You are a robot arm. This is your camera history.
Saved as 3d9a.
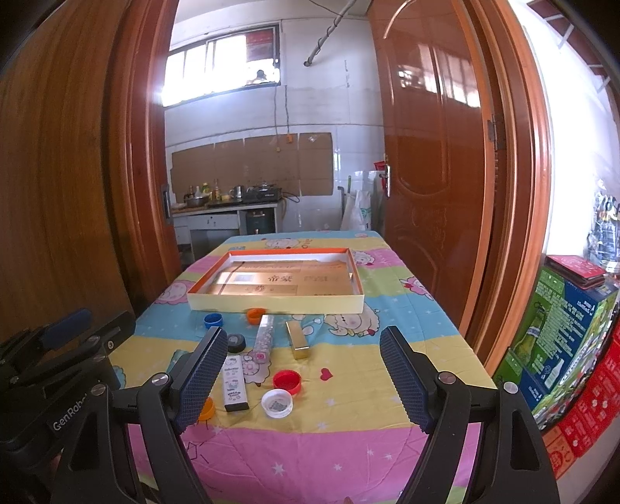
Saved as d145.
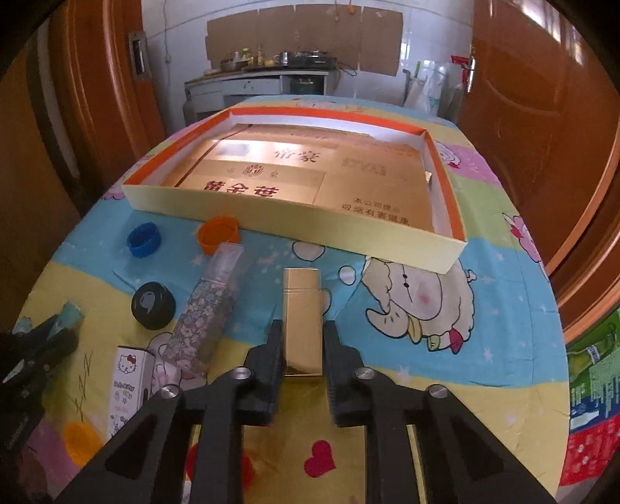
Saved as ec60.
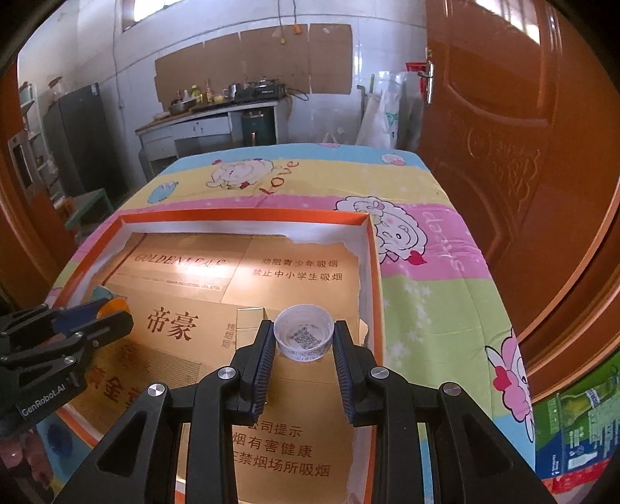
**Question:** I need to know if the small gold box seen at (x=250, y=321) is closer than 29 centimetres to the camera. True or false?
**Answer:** True

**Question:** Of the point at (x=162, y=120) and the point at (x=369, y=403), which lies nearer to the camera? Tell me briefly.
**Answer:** The point at (x=369, y=403), I think.

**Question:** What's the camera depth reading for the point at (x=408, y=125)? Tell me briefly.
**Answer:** About 127.6 centimetres.

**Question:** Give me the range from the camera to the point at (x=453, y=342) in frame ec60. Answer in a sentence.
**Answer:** I'd estimate 14.8 centimetres.

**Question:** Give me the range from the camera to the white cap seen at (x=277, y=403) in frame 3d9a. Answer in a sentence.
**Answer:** The depth is 21.3 centimetres.

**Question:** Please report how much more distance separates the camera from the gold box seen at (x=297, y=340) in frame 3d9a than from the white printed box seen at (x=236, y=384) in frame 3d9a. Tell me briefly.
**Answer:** 6.3 centimetres behind.

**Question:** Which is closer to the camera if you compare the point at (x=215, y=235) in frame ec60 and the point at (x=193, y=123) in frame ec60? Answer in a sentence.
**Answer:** The point at (x=215, y=235) in frame ec60 is nearer the lens.

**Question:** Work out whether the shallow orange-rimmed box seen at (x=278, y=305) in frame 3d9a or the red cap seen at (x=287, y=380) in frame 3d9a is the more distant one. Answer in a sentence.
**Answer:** My answer is the shallow orange-rimmed box.

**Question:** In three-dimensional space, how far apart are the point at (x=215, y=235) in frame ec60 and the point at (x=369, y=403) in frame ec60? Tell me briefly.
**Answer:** Estimated: 22.0 centimetres.

